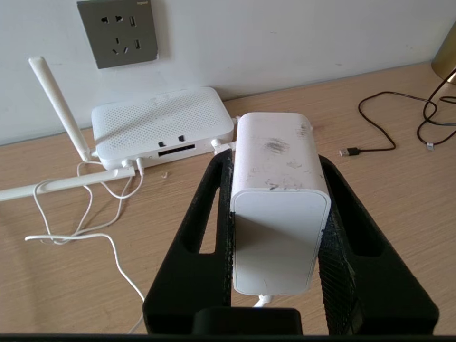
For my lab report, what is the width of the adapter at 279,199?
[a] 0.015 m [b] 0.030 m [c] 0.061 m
[b] 0.030 m
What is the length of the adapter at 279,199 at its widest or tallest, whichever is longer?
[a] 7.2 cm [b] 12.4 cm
[a] 7.2 cm
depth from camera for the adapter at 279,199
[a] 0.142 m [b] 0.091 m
[b] 0.091 m
